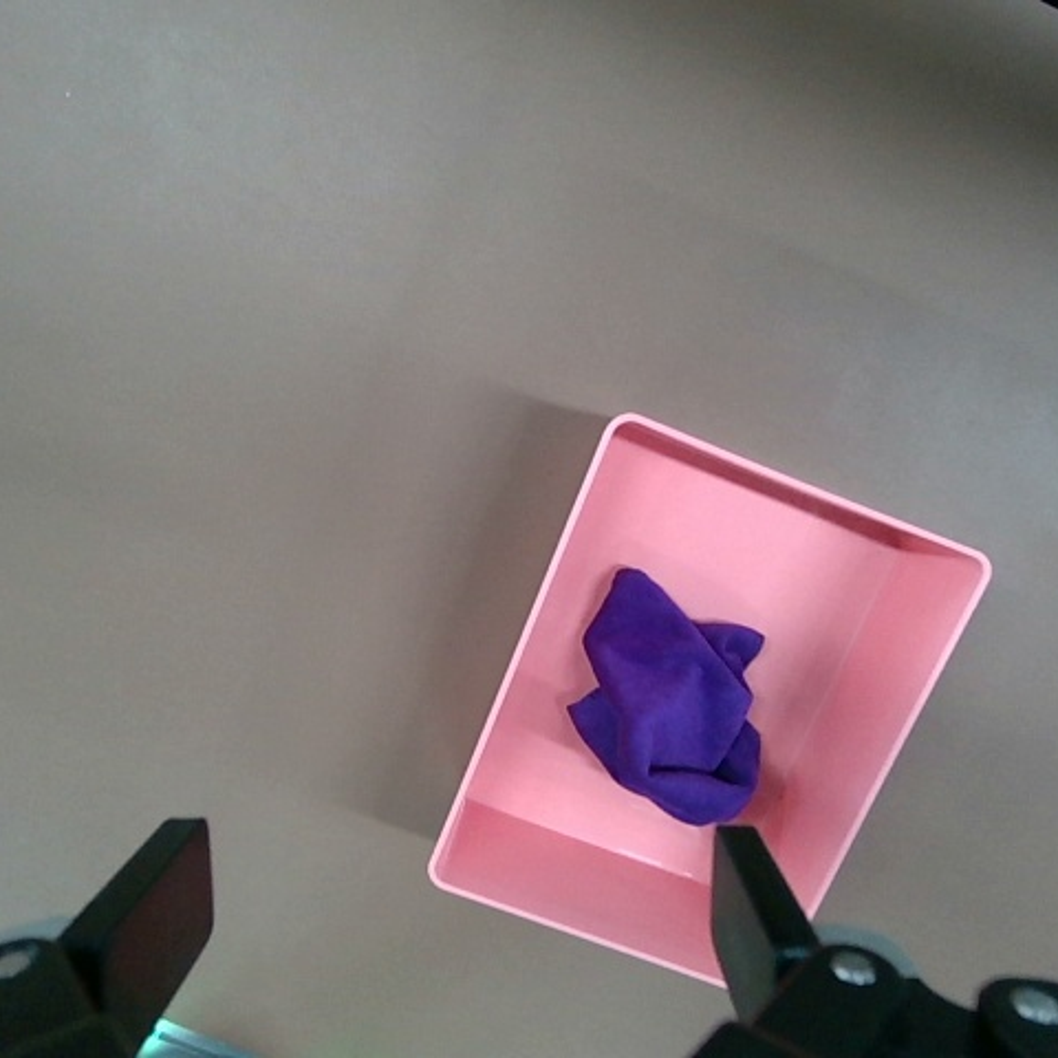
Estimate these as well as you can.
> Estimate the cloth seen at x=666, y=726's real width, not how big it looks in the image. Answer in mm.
140 millimeters
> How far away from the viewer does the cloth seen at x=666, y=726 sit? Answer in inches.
22.7 inches
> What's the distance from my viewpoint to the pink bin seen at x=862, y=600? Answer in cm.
59.8 centimeters
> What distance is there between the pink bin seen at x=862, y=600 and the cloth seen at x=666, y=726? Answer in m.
0.166 meters
